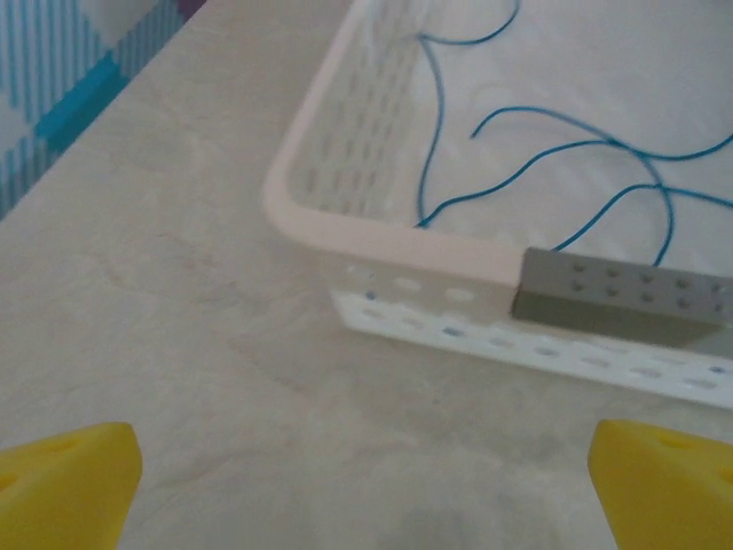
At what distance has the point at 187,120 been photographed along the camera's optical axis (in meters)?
0.264

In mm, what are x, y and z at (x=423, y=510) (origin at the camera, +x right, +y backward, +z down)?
(21, -146, 76)

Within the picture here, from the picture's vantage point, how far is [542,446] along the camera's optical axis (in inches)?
5.97

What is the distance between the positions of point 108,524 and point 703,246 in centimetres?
21.6

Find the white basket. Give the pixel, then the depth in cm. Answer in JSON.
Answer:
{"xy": [378, 245], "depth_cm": 10.2}

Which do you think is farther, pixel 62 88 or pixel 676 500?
pixel 62 88

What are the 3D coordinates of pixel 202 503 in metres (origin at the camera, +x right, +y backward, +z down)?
(-0.055, -0.155, 0.079)

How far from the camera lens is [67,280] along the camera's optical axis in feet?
0.698

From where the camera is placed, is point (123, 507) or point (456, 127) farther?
point (456, 127)

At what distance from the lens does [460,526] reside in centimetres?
14.2

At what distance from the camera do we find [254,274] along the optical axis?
0.201m

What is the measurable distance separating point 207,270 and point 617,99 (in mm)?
221

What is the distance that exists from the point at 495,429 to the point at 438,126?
0.146 m

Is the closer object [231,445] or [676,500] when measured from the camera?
[676,500]

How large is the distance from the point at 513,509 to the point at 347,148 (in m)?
0.130

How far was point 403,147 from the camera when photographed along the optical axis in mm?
216

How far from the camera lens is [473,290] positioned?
10.2cm

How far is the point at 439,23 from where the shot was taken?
26.3cm
